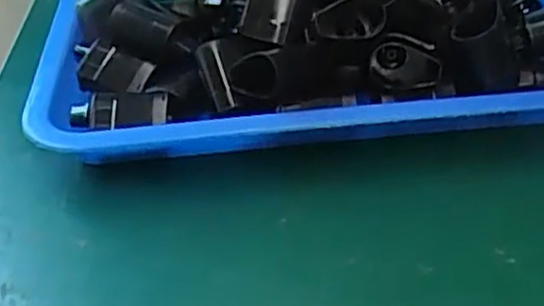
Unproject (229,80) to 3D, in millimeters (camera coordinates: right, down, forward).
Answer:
(-24, -40, 400)

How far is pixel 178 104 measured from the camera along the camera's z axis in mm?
415

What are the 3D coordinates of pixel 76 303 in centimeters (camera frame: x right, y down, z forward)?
(-8.8, 6.8, 32.9)

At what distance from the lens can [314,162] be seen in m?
0.395

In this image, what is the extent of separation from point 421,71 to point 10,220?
239 mm

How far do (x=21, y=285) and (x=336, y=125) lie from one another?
169mm

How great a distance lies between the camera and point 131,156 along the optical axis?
1.287ft

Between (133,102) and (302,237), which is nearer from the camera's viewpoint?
(302,237)

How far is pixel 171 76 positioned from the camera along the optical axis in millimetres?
427

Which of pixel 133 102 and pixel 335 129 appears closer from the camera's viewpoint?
pixel 335 129

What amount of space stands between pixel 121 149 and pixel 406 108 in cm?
14.8

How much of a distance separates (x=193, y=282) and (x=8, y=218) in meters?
0.107

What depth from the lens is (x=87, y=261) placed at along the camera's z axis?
1.140 feet

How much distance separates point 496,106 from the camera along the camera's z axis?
37.2 cm

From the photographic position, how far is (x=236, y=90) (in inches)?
15.71

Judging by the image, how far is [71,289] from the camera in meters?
0.335

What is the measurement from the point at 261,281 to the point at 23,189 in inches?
5.71

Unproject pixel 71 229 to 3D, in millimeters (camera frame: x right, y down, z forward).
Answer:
(-99, 38, 362)

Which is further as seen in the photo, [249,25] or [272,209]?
[249,25]

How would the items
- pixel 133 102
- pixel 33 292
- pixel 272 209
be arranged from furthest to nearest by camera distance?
pixel 133 102 → pixel 272 209 → pixel 33 292

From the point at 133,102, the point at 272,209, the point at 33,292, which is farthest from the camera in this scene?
the point at 133,102

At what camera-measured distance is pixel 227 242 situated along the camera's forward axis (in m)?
0.355

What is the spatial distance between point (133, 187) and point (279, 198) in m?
0.080
